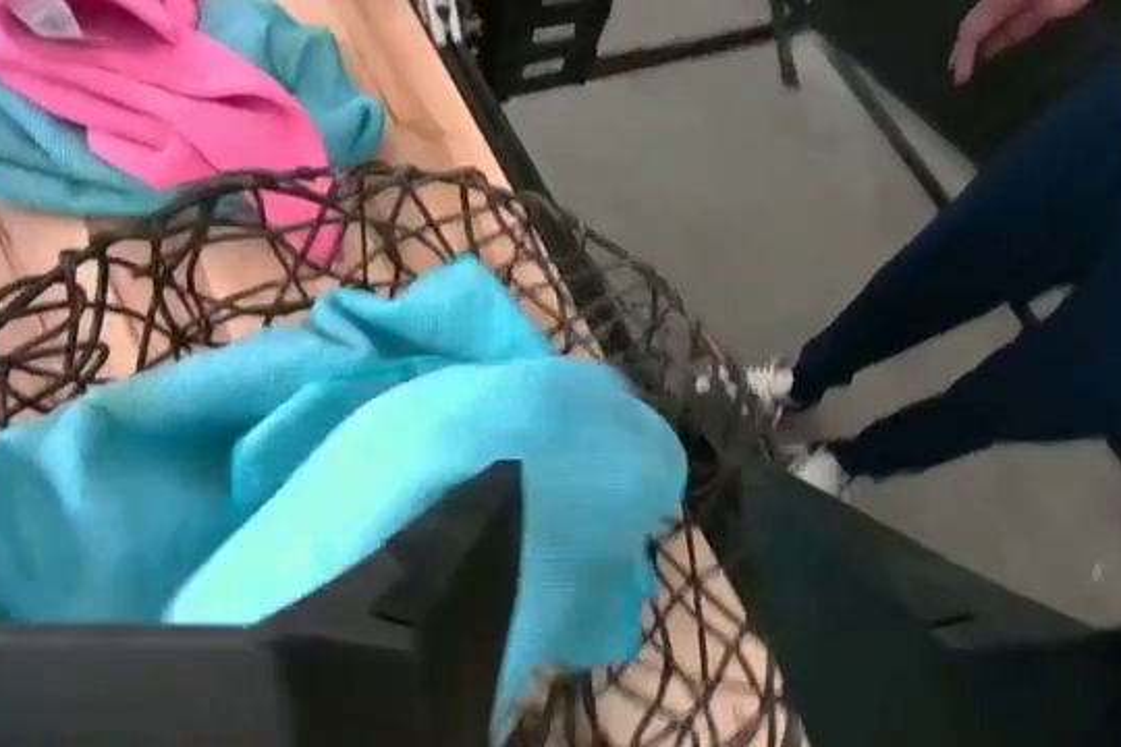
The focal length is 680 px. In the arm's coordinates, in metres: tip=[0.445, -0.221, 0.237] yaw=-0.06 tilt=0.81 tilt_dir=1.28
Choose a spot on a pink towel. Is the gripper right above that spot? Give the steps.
Pink towel: pixel (185, 115)
Spot straight below the gripper: (492, 621)
Offset right in the image ≈ -0.171 m
Offset up in the image ≈ 0.233 m
Image right, in the arm's axes = (cos(yaw), sin(yaw)) = (cos(-0.06), sin(-0.06)) = (0.998, -0.060)
Image up, in the arm's axes = (-sin(yaw), cos(yaw)) = (0.060, 0.998)
Move = offset right × image right + offset up × image up = -0.171 × (0.998, -0.060) + 0.233 × (0.060, 0.998) = (-0.157, 0.243) m
Target = tip + move = (0.445, -0.221) + (-0.157, 0.243) = (0.288, 0.022) m
Distance to move = √((-0.157)² + 0.243²) = 0.289 m
Lined up (within 0.02 m)? 0.289 ≥ 0.02, so no
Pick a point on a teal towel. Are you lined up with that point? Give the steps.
Teal towel: pixel (15, 152)
Spot straight below the gripper: (492, 621)
Offset right in the image ≈ -0.245 m
Offset up in the image ≈ 0.207 m
Image right, in the arm's axes = (cos(yaw), sin(yaw)) = (cos(-0.06), sin(-0.06)) = (0.998, -0.060)
Image up, in the arm's axes = (-sin(yaw), cos(yaw)) = (0.060, 0.998)
Move = offset right × image right + offset up × image up = -0.245 × (0.998, -0.060) + 0.207 × (0.060, 0.998) = (-0.232, 0.221) m
Target = tip + move = (0.445, -0.221) + (-0.232, 0.221) = (0.213, 0.000) m
Distance to move = √((-0.232)² + 0.221²) = 0.320 m
Lined up (within 0.02 m)? 0.320 ≥ 0.02, so no
